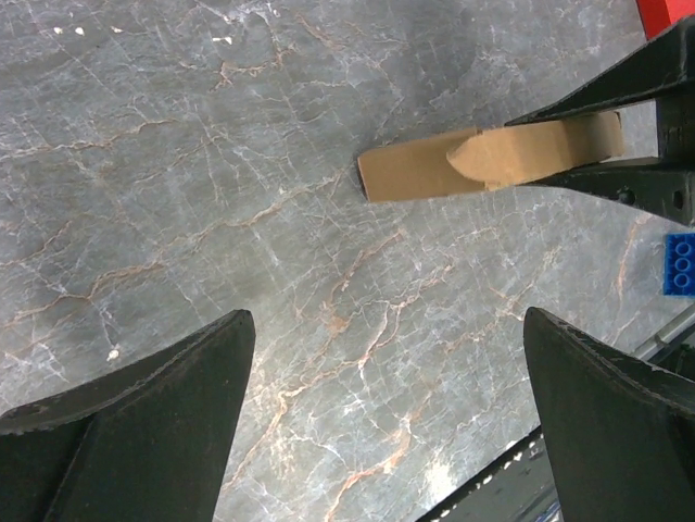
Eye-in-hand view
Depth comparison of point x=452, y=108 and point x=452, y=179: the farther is point x=452, y=108.
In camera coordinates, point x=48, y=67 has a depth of 19.5 cm.
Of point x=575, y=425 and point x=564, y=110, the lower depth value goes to point x=575, y=425.
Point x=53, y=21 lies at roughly 19.6 cm from the camera.
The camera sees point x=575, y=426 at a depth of 10.4 cm.
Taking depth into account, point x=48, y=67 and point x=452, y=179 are 16.9 cm apart.
